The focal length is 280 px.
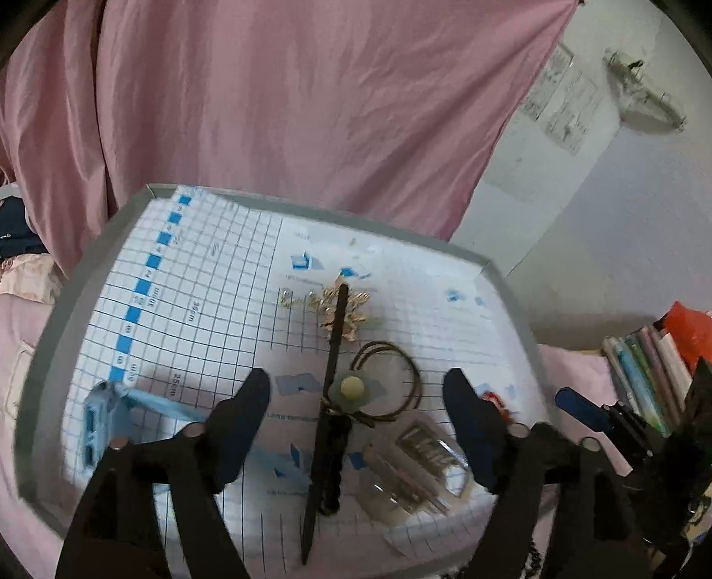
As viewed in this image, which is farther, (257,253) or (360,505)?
(257,253)

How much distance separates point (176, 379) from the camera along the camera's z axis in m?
0.13

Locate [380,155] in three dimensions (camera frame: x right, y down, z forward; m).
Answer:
(0.054, -0.292, 0.566)

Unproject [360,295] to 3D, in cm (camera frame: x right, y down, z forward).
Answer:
(0.3, 0.5, 21.4)

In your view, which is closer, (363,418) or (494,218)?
(363,418)

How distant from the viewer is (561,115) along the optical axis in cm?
54.8

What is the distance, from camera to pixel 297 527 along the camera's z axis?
101 mm

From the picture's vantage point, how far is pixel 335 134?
1.714 ft

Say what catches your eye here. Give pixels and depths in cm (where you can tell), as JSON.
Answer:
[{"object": "white wall", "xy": [628, 229]}, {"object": "pink curtain", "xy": [283, 104], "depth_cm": 46.5}, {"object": "black hair stick", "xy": [327, 403], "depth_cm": 14.2}]

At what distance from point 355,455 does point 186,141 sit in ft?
2.21

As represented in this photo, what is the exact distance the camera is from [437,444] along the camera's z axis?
130mm

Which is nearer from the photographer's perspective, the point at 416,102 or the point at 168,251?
the point at 168,251

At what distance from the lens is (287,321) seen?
182mm

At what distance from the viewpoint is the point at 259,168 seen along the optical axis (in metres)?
0.58

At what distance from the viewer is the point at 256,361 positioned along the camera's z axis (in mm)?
156

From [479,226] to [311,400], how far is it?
87.9cm

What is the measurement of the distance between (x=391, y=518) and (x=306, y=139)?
24.26 inches

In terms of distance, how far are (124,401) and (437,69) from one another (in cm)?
63.9
